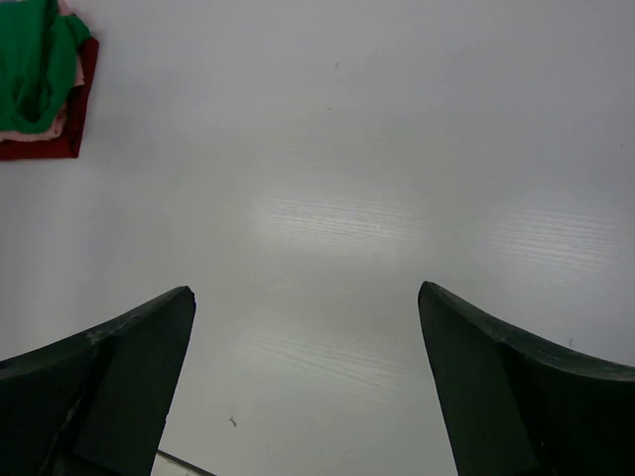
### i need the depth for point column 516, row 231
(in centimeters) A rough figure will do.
~35 cm.

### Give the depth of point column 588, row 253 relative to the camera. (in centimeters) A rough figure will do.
~33 cm.

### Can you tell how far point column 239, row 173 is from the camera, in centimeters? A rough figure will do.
~48 cm.

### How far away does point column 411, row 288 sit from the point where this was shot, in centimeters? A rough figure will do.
~39 cm.

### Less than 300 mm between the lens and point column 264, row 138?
No.

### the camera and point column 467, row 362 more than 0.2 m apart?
No.

